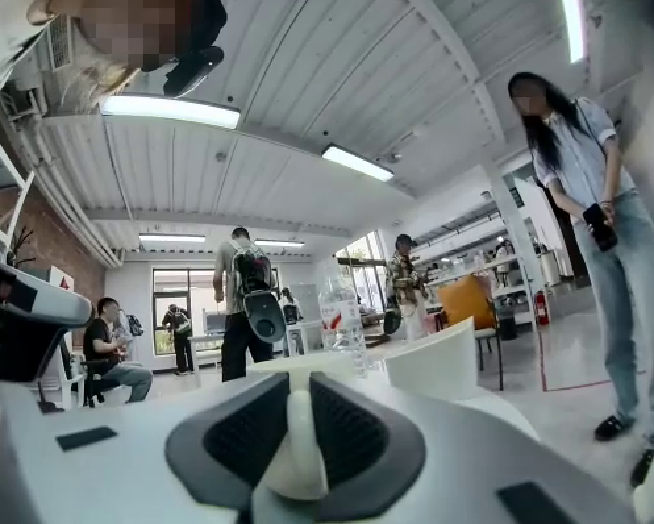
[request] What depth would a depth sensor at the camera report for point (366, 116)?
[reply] It's roughly 212cm from the lens.
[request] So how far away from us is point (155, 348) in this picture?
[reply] Point (155, 348) sits about 344cm away.
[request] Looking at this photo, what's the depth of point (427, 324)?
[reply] 194cm.
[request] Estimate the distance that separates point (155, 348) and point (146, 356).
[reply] Close to 31cm.
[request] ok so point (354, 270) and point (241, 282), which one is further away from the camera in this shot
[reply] Point (354, 270) lies farther out.
